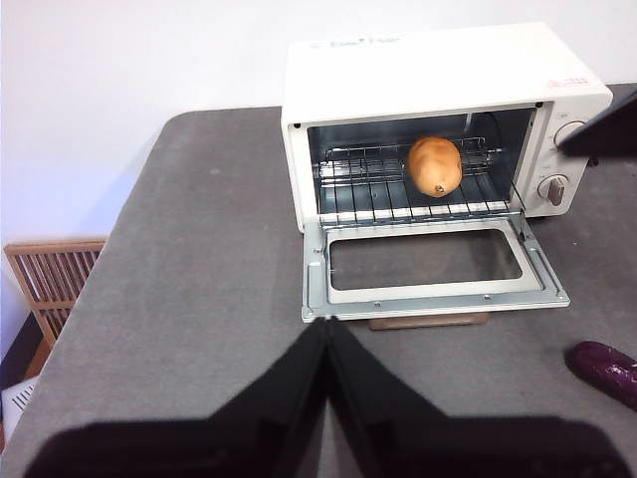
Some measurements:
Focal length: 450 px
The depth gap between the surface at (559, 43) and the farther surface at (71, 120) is 15.7 in.
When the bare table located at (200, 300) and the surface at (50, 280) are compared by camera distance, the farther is the surface at (50, 280).
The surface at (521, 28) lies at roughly 24.0 in from the camera.
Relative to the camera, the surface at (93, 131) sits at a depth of 38.7 in.
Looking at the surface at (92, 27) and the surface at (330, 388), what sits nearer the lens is the surface at (330, 388).
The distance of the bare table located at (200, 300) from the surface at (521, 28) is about 21.9 in.
